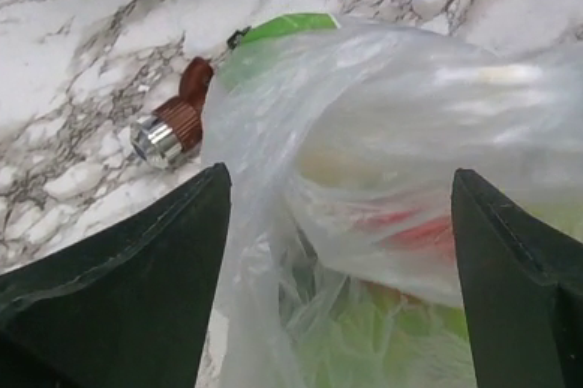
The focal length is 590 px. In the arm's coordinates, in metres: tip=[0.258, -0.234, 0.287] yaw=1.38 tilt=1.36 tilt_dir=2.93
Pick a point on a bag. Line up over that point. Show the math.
Bag: pixel (342, 125)
Spot straight below the gripper: (334, 231)
Gap right in the picture ≈ 0.001 m
Gap up in the picture ≈ 0.028 m
Picture right, in the arm's axes = (cos(yaw), sin(yaw)) = (cos(1.38), sin(1.38)) = (0.190, 0.982)
Picture up, in the arm's axes = (-sin(yaw), cos(yaw)) = (-0.982, 0.190)
Move = gap right · picture right + gap up · picture up = 0.001 · (0.190, 0.982) + 0.028 · (-0.982, 0.190) = (-0.027, 0.006) m
Target = tip + move = (0.258, -0.234) + (-0.027, 0.006) = (0.231, -0.228) m
Length of the move = √((-0.027)² + 0.006²) = 0.028 m
Lined up already (within 0.02 m)? 0.028 ≥ 0.02, so no
